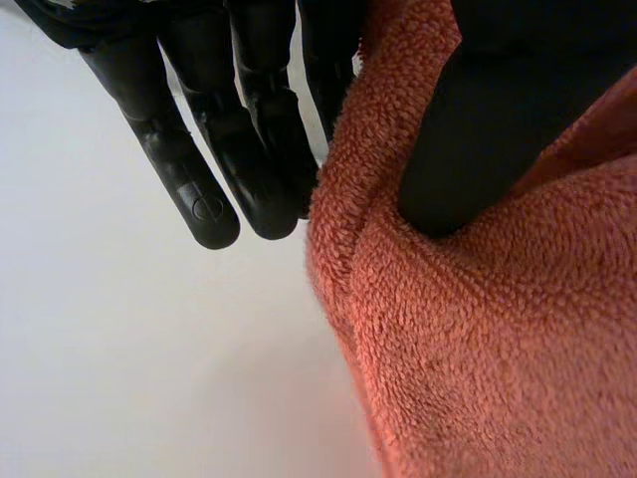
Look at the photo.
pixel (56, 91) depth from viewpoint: 20 inches
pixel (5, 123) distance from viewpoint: 20 inches
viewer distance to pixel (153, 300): 15 inches
